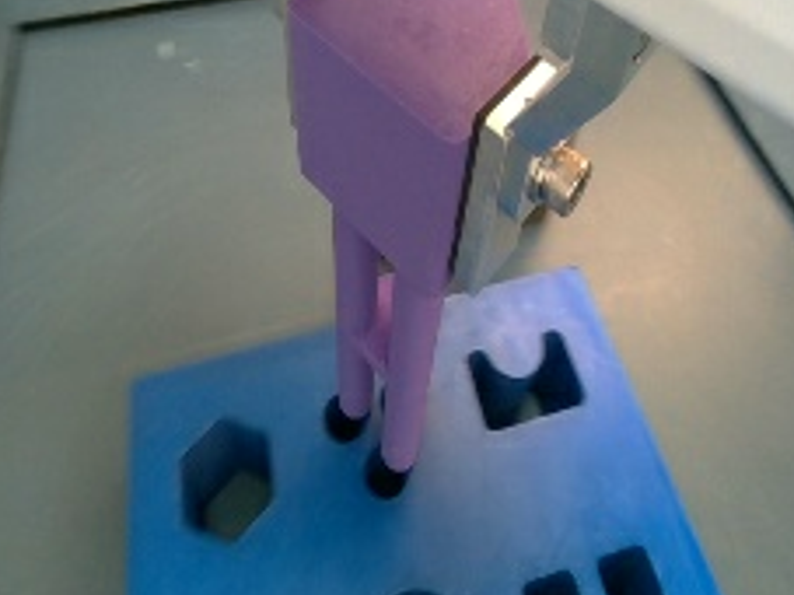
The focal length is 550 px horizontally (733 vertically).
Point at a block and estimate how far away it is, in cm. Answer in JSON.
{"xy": [540, 530], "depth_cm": 22.8}
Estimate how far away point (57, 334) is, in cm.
32.5
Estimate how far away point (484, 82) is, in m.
0.134
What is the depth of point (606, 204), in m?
0.375
